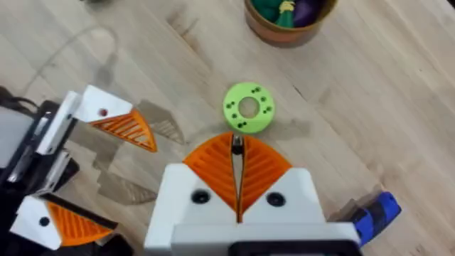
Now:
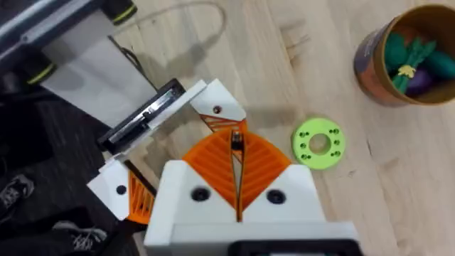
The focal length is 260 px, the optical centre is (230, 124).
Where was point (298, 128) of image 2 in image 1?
[224, 101]
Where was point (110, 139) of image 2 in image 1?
[10, 179]
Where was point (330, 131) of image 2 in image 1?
[252, 91]
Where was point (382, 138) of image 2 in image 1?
[306, 77]
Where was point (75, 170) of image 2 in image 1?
hidden
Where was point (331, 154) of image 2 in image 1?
[264, 112]
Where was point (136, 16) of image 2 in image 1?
[36, 67]
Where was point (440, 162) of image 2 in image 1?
[369, 75]
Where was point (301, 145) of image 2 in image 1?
[233, 116]
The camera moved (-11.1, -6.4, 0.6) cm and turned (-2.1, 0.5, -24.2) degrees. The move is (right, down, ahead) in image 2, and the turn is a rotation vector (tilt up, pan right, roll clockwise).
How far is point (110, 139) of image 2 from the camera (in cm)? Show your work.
In image 1: (10, 179)
Lens distortion: small
Corrected for the turn = (10, 179) rotated by (2.1, -0.5, 24.2) degrees = (5, 74)
Parallax in x = 5 - 110 = -105 px
Pixels from centre = 5 - 230 = -225 px
Depth = (focal length · move right - pixels from centre · move ahead) / parallax = (260 · (-11.1) - (-225) · 0.6) / (-105) = (-2886 - (-135)) / (-105) = -2751 / (-105) = 26.2 cm
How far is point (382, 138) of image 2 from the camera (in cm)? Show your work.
In image 1: (306, 77)
Lens distortion: small
Corrected for the turn = (306, 77) rotated by (2.1, -0.5, 24.2) degrees = (319, 103)
Parallax in x = 319 - 382 = -63 px
Pixels from centre = 319 - 230 = 89 px
Depth = (focal length · move right - pixels from centre · move ahead) / parallax = (260 · (-11.1) - 89 · 0.6) / (-63) = (-2886 - 53.4) / (-63) = -2939.4 / (-63) = 46.7 cm
